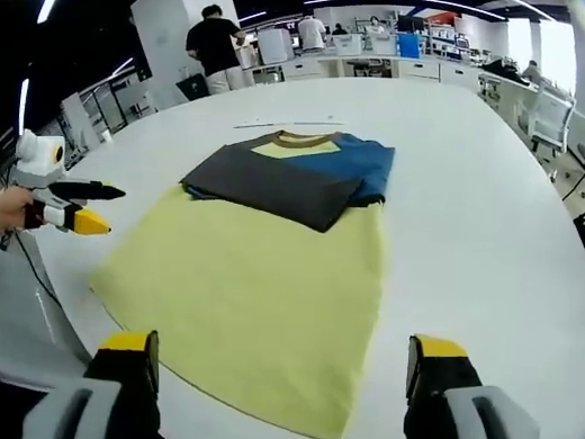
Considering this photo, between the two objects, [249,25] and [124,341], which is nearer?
[124,341]

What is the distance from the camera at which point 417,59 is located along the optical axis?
5.127 feet

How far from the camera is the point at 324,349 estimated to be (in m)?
0.159

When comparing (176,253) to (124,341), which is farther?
(176,253)

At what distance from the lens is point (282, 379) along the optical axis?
145 mm

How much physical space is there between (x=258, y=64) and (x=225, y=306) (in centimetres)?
271.7

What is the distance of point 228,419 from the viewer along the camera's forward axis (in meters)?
0.123

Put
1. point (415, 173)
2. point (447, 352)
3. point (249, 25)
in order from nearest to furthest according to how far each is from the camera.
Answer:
point (447, 352) < point (415, 173) < point (249, 25)

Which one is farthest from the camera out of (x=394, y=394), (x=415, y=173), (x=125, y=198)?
(x=125, y=198)

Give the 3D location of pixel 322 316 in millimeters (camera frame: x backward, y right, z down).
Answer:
(-181, 25, 79)

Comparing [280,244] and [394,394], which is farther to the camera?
[280,244]

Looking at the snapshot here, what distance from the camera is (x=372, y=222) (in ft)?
0.804

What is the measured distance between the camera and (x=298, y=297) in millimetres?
198

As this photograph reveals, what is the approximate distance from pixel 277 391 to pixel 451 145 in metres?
0.452

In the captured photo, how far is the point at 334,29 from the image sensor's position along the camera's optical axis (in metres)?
4.675

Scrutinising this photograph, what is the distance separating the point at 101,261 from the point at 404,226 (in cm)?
42.7

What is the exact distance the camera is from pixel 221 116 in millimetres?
728

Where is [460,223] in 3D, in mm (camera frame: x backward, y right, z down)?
(-222, 193, 3)

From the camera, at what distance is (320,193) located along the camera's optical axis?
0.971 ft

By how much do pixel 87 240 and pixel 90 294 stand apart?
17.3cm

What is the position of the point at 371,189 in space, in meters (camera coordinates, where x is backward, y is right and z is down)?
(-0.270, 0.095, -0.036)

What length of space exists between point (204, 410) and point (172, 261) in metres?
0.178

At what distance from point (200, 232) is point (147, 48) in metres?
3.392
